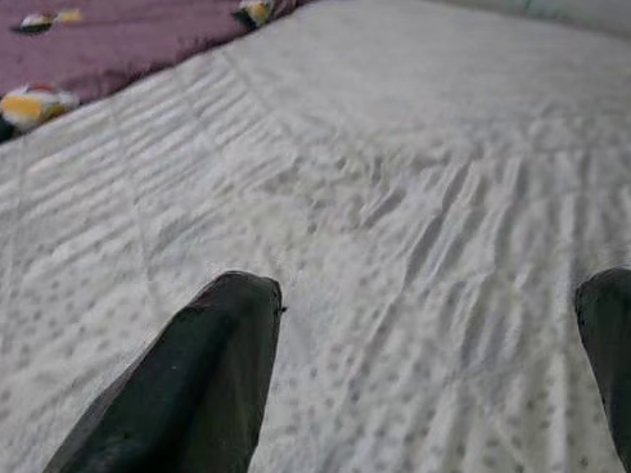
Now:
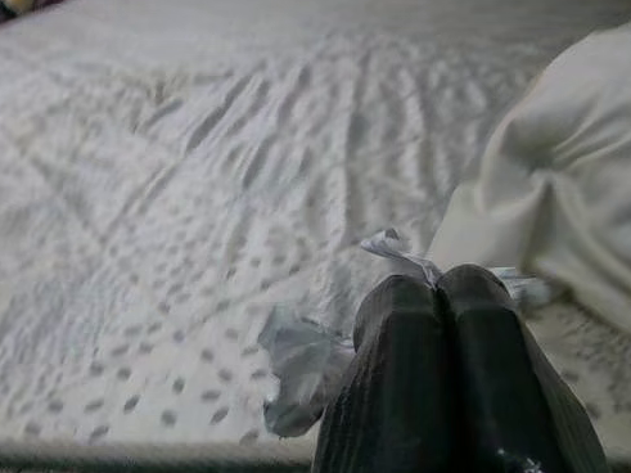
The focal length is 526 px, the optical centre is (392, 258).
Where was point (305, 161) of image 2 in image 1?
[523, 331]
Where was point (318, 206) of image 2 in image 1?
[537, 412]
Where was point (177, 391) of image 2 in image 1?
out of view
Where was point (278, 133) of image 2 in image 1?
[496, 274]
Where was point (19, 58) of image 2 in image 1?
[256, 92]
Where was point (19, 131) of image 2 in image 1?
[256, 205]
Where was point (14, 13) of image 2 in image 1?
[254, 24]
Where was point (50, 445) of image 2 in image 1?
out of view
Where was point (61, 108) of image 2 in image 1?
[290, 177]
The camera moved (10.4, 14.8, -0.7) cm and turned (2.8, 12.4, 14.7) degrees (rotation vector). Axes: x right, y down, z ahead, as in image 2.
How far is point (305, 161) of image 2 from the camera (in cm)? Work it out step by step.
Match in image 1: (523, 331)
Lens distortion: small
With the camera's turn undone = (523, 331) rotated by (-2.8, -12.4, -14.7) degrees = (425, 334)
Disparity in y = 334 - 161 = 173 px
Pixels from centre = 334 - 258 = 76 px
Depth = (focal length * move down - pixels from centre * move ahead) / disparity = (526 * 14.8 - 76 * (-0.7)) / 173 = (7784.8 - (-53.2)) / 173 = 7838 / 173 = 45.3 cm
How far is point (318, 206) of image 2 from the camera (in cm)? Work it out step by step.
Match in image 1: (537, 412)
Lens distortion: small
With the camera's turn undone = (537, 412) rotated by (-2.8, -12.4, -14.7) degrees = (458, 406)
Disparity in y = 406 - 206 = 200 px
Pixels from centre = 406 - 258 = 148 px
Depth = (focal length * move down - pixels from centre * move ahead) / disparity = (526 * 14.8 - 148 * (-0.7)) / 200 = (7784.8 - (-103.6)) / 200 = 7888.4 / 200 = 39.4 cm
